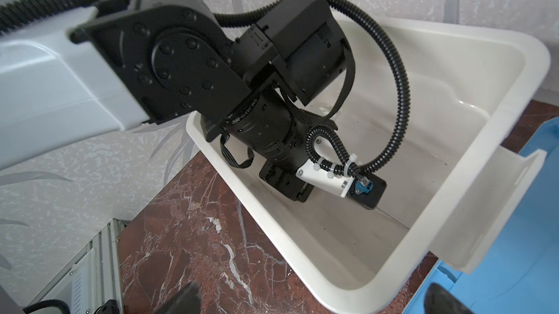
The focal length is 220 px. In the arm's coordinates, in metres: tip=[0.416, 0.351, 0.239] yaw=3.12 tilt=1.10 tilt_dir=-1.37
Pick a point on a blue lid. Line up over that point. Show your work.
Blue lid: at (549, 289)
Spot straight below the gripper: (342, 301)
Error right in the image: about 0.165 m
Error up in the image: about 0.015 m
Image right, in the arm's axes = (cos(yaw), sin(yaw)) = (cos(3.12), sin(3.12)) = (-1.000, 0.022)
Image up, in the arm's axes = (-sin(yaw), cos(yaw)) = (-0.022, -1.000)
Move = error right * image right + error up * image up = 0.165 * (-1.000, 0.022) + 0.015 * (-0.022, -1.000) = (-0.165, -0.011) m
Target = tip + move = (0.416, 0.351) + (-0.165, -0.011) = (0.251, 0.340) m
Length of the move = sqrt((-0.165)^2 + (-0.011)^2) = 0.165 m
Lined up to begin with (within 0.02 m)? 0.165 >= 0.02, so no
